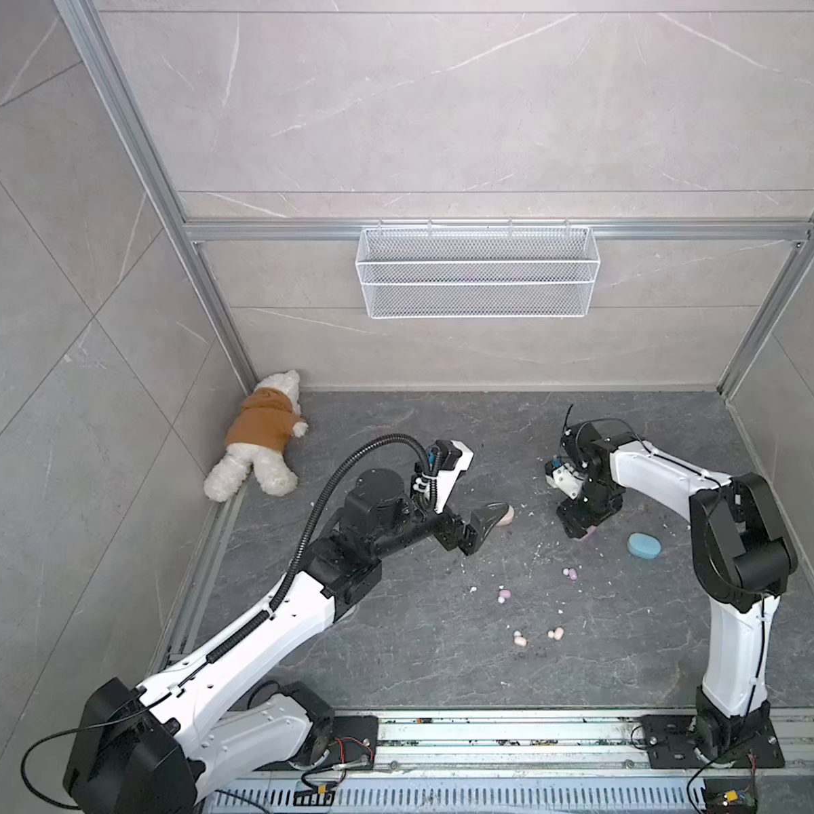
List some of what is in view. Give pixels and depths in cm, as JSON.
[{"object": "white wire mesh basket", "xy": [567, 259], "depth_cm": 94.1}]
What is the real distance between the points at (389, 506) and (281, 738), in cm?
31.7
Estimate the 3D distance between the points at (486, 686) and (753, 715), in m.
0.38
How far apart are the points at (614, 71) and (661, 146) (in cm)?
14.9
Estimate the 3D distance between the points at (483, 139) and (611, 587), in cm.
81.7
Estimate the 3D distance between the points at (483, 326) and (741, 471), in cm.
65.3
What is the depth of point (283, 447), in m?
1.07
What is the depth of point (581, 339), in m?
1.16
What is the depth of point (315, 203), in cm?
91.0
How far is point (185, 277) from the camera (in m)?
0.98
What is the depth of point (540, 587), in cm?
91.0
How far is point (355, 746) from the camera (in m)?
0.74
